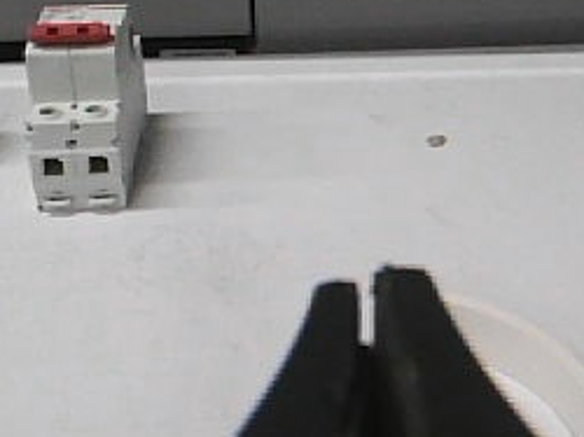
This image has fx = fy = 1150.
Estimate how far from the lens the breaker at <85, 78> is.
17.8 inches
